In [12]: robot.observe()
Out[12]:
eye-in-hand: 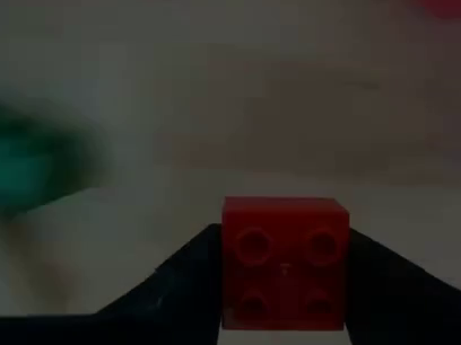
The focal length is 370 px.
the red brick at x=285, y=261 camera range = 9.1 cm
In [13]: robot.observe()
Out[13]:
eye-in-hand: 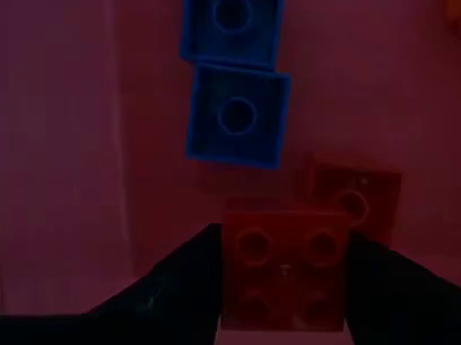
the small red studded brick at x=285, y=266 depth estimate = 9.1 cm
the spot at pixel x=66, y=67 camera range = 15.2 cm
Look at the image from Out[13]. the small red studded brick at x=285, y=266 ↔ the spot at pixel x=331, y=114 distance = 7.7 cm
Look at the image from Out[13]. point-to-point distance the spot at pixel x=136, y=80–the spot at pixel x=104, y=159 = 3.5 cm
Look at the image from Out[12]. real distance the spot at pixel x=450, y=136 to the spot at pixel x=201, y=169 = 9.2 cm
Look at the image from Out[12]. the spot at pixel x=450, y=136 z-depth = 12.8 cm
